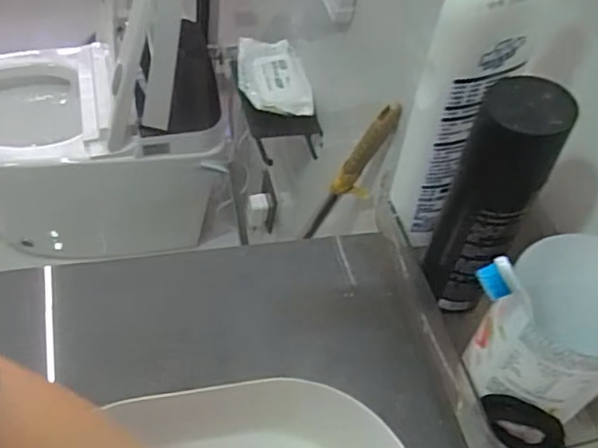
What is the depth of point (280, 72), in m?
0.952
